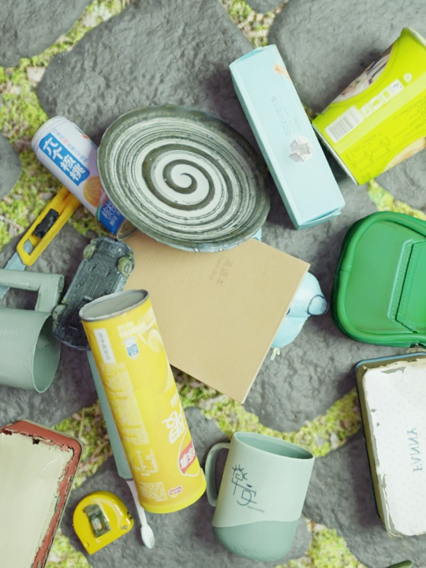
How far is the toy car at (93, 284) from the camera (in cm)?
74.2
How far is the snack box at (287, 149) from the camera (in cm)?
71.7
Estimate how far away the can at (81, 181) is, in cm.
73.5
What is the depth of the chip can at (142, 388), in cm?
70.7
